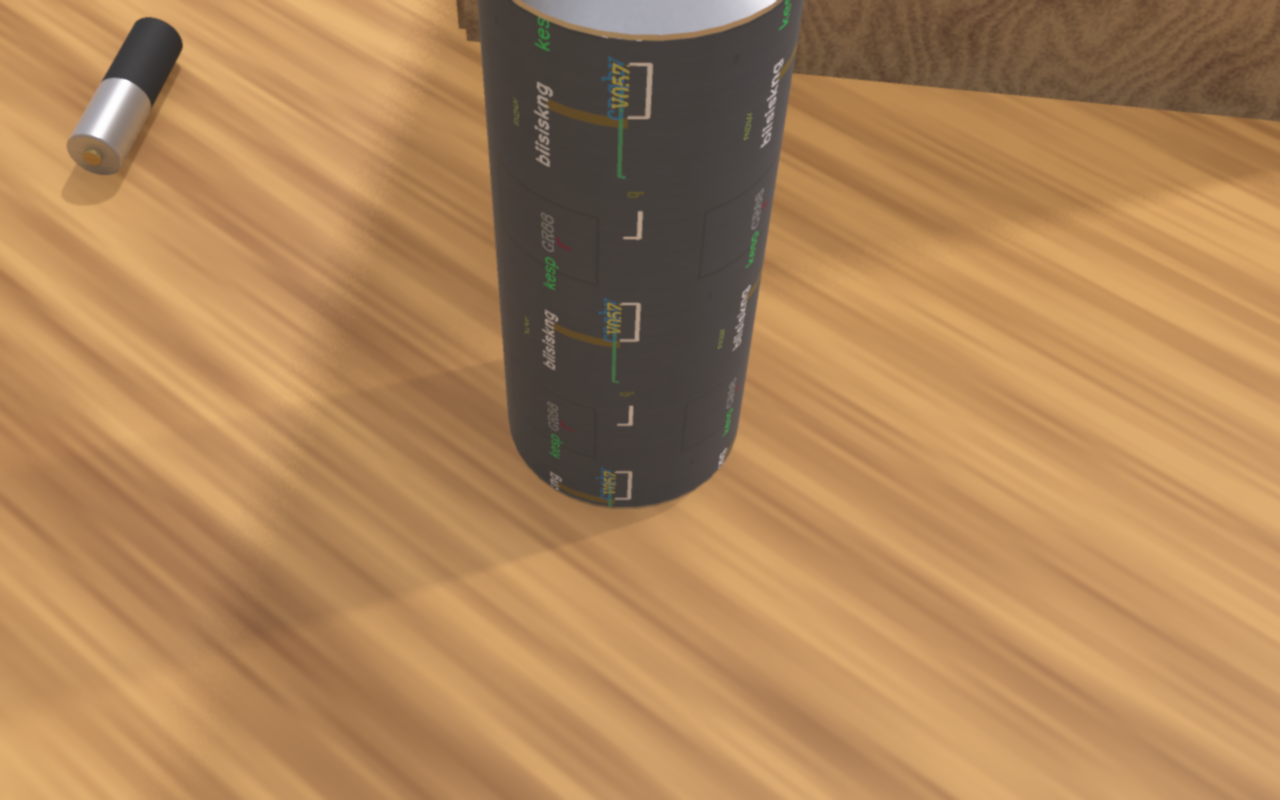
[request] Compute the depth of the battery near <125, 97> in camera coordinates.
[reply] 35.8 cm
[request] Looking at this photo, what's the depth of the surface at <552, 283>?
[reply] 24.3 cm
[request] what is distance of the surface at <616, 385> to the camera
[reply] 25.9 cm
